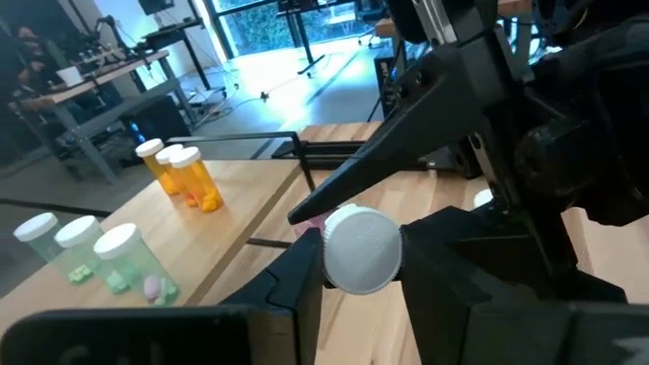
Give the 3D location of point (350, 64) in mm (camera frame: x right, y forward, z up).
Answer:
(269, 3934, 1454)

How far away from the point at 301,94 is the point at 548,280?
3.581m

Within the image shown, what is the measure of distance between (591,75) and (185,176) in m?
0.298

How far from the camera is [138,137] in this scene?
2907mm

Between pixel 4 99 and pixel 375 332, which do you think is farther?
pixel 4 99

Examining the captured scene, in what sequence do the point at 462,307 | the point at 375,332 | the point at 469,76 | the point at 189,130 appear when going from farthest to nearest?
1. the point at 189,130
2. the point at 375,332
3. the point at 469,76
4. the point at 462,307

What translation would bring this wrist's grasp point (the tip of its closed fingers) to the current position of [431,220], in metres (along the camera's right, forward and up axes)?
(0.038, 0.044, 0.003)

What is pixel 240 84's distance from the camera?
4349 millimetres

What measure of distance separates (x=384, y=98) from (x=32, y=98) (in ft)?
9.012

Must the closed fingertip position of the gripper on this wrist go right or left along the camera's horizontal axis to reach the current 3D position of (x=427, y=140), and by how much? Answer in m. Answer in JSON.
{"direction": "right", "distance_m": 0.024}

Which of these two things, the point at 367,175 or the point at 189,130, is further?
the point at 189,130

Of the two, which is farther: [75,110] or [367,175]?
[75,110]

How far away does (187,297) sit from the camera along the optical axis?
237 millimetres

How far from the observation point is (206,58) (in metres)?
4.443

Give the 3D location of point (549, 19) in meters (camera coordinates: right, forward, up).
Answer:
(0.120, 0.176, 0.090)

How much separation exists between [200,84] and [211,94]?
295 mm

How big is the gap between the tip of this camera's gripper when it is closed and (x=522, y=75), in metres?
0.080

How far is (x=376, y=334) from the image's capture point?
0.332 meters

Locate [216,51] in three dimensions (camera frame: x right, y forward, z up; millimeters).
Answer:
(-1583, 4643, 1910)

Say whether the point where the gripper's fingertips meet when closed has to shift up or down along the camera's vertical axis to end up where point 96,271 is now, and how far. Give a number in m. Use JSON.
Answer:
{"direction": "down", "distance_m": 0.046}

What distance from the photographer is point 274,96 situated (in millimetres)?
3695

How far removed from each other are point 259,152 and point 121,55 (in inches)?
71.97

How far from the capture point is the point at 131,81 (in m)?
3.267

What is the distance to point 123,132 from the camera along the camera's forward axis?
10.063 ft

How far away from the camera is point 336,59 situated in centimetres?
420.2

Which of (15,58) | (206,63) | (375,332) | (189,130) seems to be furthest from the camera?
(206,63)

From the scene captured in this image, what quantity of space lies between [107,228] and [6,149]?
3.771m
